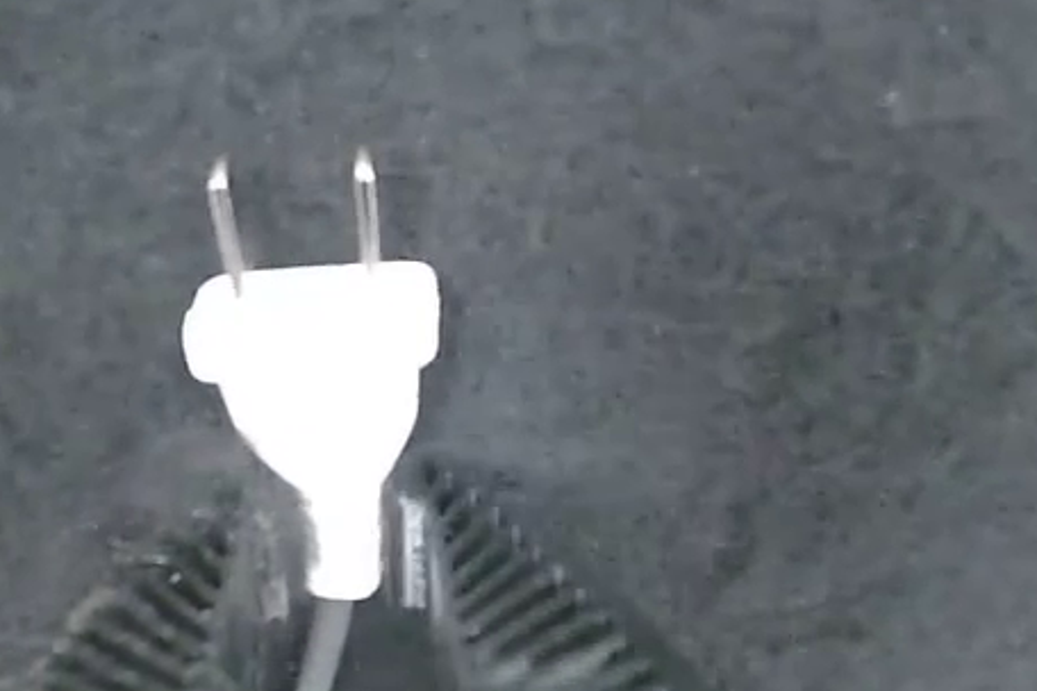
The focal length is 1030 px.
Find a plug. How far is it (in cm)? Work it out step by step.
Pixel: (314, 348)
Endpoints: (183, 347), (420, 389)
Size in pixels = √((420 - 183)² + (389 - 347)²) = 241 px
Actual size ≈ 2.5 cm
Distance = focal length × actual size / size in pixels = 1030 × 2.5 / 241 = 10.7 cm
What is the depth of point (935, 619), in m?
0.125
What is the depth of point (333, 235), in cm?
10.3
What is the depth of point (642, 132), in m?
0.100
